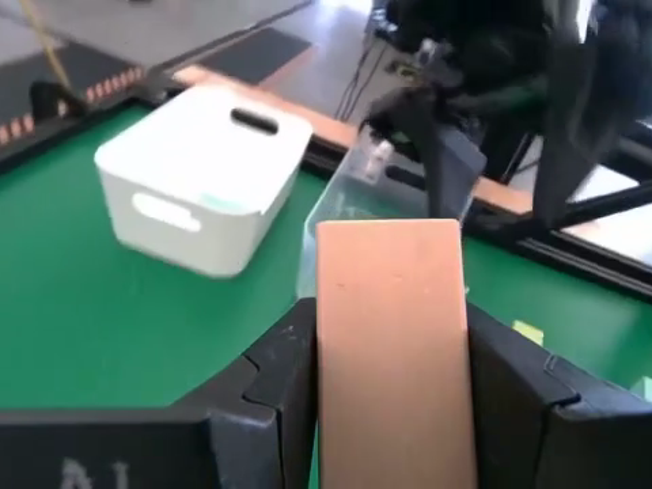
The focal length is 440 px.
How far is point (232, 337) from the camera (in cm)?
34.9
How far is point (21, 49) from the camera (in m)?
2.325
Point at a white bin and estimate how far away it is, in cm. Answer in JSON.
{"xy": [196, 169], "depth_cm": 47.0}
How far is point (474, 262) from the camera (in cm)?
50.9
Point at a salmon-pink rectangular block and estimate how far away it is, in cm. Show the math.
Pixel: (395, 400)
Edges: (318, 356), (468, 353)
Span in the image = sqrt((468 - 318)^2 + (356 - 353)^2) = 150 px
True span ≈ 2.9 cm
Depth = focal length * true span / span in the image = 440 * 2.9 / 150 = 8.5 cm
